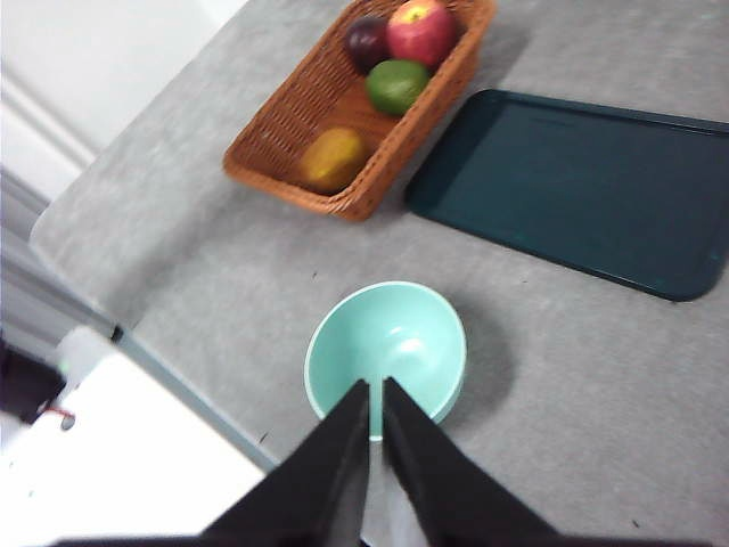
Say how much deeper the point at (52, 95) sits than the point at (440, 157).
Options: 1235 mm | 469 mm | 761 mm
761 mm
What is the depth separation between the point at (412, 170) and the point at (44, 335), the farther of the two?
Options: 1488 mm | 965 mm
965 mm
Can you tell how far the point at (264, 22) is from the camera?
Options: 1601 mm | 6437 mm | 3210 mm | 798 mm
798 mm
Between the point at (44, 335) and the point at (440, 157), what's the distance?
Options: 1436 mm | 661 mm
1436 mm
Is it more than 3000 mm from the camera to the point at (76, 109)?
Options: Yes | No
No
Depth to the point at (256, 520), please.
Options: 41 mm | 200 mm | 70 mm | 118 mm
70 mm
